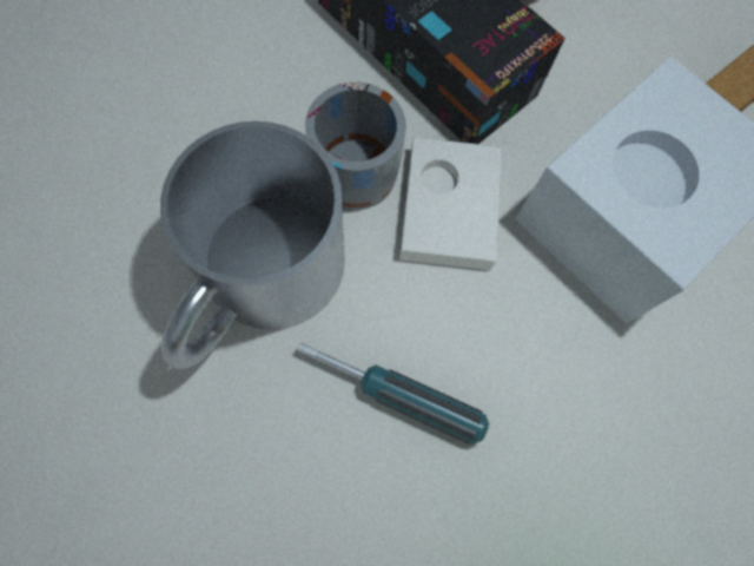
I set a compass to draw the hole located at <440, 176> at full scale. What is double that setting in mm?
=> 21 millimeters
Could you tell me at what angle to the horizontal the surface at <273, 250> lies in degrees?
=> 0 degrees
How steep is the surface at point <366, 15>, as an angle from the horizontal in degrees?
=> 90 degrees
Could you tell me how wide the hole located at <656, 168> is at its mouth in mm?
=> 41 millimeters
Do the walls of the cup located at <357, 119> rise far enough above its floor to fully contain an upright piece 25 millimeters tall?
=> Yes
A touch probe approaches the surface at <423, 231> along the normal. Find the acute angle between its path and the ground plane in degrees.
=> 90 degrees
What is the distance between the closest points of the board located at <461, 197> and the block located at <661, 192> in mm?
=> 12 millimeters
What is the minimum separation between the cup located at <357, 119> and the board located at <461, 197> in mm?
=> 6 millimeters
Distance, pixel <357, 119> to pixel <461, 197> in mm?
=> 70 millimeters
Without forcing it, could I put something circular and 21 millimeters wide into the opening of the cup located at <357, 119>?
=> Yes
